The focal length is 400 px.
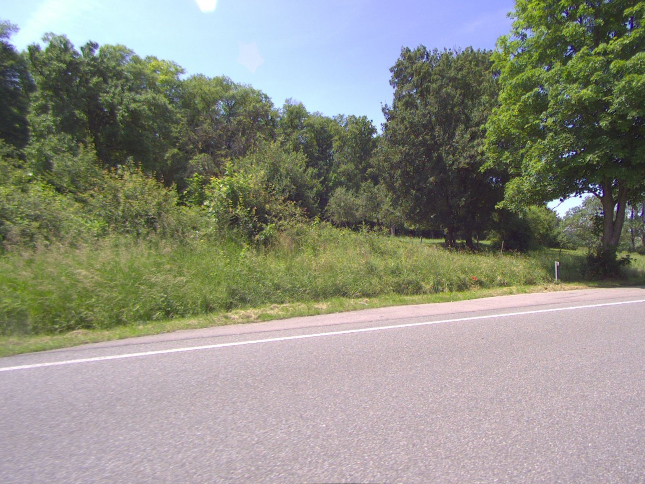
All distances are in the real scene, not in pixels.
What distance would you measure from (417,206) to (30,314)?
2416 centimetres

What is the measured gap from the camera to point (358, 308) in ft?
29.1

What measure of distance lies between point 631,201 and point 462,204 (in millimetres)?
10566

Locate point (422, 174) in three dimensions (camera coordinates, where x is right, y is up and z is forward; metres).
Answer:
(7.00, 4.49, 27.29)

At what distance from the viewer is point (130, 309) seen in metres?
9.09

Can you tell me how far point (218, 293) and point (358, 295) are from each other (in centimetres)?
417

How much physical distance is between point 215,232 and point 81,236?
147 inches

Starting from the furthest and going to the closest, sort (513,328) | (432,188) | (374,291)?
(432,188), (374,291), (513,328)

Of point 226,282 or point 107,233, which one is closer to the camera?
point 226,282

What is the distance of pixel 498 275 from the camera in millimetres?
17787

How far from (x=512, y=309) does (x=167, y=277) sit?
817cm

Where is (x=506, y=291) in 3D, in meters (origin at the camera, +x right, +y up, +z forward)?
(6.37, -1.64, 13.32)

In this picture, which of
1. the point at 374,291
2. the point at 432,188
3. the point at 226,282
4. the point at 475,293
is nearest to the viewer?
the point at 226,282

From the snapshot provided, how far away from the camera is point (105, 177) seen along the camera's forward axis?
13.4 meters

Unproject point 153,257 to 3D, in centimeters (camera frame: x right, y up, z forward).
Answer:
(-439, -38, 1069)

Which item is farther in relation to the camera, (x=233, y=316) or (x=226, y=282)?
(x=226, y=282)

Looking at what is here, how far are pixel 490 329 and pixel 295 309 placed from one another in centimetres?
383

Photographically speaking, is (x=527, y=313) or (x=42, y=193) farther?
(x=42, y=193)

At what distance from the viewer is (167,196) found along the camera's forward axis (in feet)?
43.5

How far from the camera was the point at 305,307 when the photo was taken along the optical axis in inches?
340

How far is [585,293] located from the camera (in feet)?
39.5

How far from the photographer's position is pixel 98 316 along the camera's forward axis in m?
8.63

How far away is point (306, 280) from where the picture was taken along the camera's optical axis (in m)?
12.2
